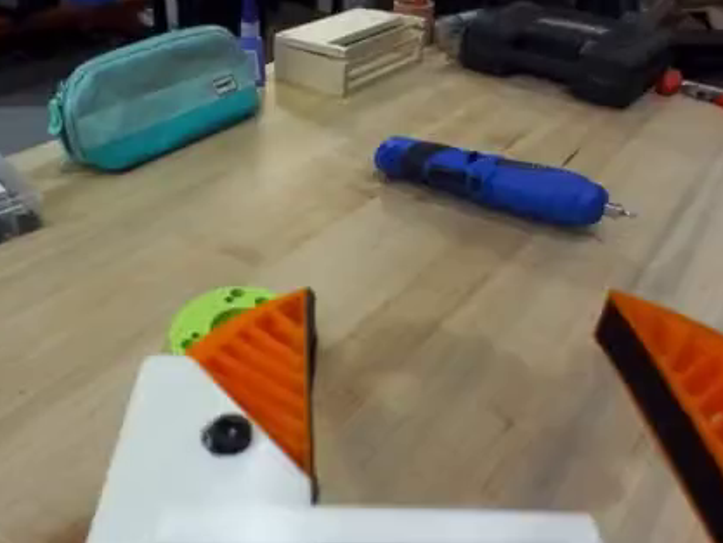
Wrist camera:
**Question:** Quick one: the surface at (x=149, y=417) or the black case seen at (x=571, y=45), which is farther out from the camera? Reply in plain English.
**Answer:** Comparing the black case seen at (x=571, y=45) with the surface at (x=149, y=417), the object at greater depth is the black case seen at (x=571, y=45).

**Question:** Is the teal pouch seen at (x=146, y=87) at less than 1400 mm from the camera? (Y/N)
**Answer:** Y.

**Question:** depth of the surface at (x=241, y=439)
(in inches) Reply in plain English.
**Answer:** Relative to the camera, the surface at (x=241, y=439) sits at a depth of 4.9 in.

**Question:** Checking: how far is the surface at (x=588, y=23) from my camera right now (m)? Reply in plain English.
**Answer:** From the viewpoint of this photo, the surface at (x=588, y=23) is 0.842 m away.

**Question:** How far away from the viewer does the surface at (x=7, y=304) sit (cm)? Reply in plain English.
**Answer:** The distance between the lens and the surface at (x=7, y=304) is 42.8 cm.

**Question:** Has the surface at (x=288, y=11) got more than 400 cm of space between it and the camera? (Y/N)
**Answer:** N.

